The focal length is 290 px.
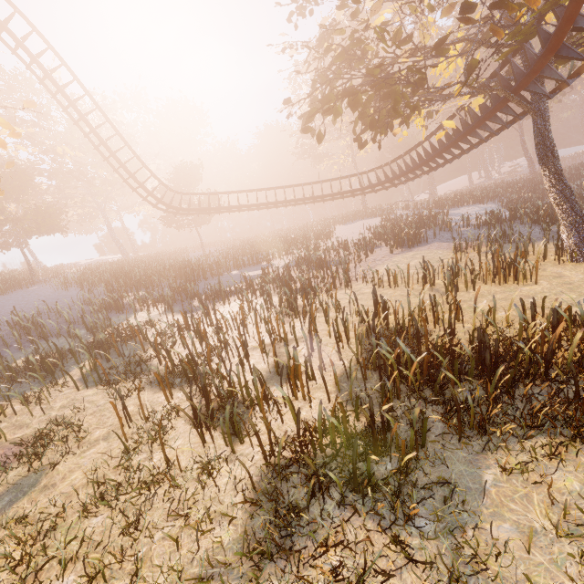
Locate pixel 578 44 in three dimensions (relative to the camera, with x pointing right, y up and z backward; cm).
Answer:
(1210, 1045, -1231)

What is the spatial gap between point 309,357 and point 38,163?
46.7 meters

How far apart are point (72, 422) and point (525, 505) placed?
9.82 metres

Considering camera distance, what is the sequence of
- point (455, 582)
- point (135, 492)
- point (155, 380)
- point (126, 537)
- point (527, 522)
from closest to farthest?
point (455, 582), point (527, 522), point (126, 537), point (135, 492), point (155, 380)

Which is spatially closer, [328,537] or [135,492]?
[328,537]

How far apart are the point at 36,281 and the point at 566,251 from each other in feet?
141

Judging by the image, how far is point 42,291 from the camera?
25.9 meters

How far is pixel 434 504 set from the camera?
4.29 m

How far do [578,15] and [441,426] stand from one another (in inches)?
446

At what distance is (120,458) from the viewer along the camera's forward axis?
601 cm

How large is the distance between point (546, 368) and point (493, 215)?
18197 mm

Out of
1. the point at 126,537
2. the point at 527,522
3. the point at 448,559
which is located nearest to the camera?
the point at 448,559

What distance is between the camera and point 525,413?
16.5 ft

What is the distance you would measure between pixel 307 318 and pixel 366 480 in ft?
24.2

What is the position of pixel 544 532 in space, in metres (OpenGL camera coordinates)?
(3.26, -3.10, -3.77)

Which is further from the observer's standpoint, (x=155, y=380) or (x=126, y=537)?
(x=155, y=380)

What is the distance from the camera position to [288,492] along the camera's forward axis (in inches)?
181

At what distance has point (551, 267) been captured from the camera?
11.4 m

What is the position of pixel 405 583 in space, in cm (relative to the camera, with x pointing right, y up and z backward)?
(136, -350, -350)

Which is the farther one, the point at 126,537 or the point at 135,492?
the point at 135,492

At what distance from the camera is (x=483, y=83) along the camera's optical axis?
12680 millimetres

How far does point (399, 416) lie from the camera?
5.77m

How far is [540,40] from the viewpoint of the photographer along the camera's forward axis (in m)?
9.12
